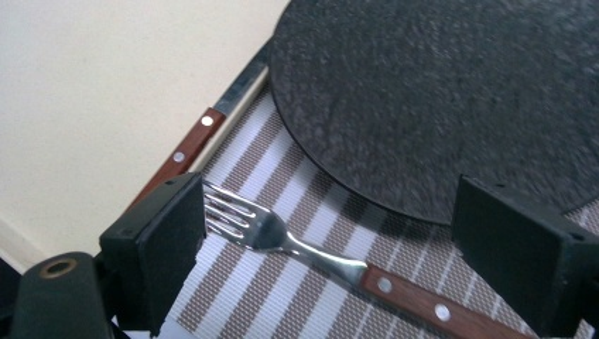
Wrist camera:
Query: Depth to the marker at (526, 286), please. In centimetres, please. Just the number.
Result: not in the image
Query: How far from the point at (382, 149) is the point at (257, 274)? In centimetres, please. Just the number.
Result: 9.4
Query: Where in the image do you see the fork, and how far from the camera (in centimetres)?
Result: (311, 250), 16.0 centimetres
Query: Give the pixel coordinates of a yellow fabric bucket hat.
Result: no yellow fabric bucket hat in this image
